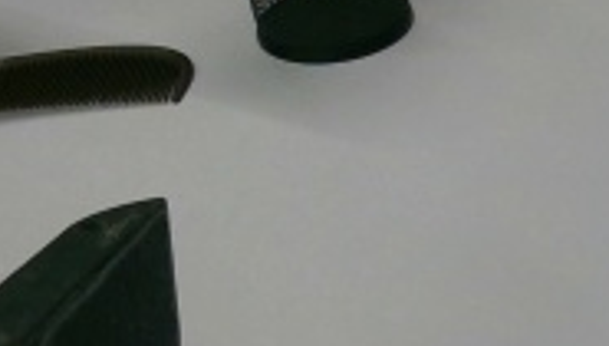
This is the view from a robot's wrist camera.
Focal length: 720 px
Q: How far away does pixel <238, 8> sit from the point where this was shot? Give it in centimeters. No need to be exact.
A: About 42 centimeters
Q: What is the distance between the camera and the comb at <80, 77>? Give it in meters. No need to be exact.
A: About 0.38 meters
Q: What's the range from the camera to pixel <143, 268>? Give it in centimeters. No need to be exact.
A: About 8 centimeters
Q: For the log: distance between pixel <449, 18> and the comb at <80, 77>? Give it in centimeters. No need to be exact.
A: About 19 centimeters
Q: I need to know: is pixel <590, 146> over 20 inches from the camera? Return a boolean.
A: False
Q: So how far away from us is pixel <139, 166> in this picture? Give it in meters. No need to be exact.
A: About 0.31 meters
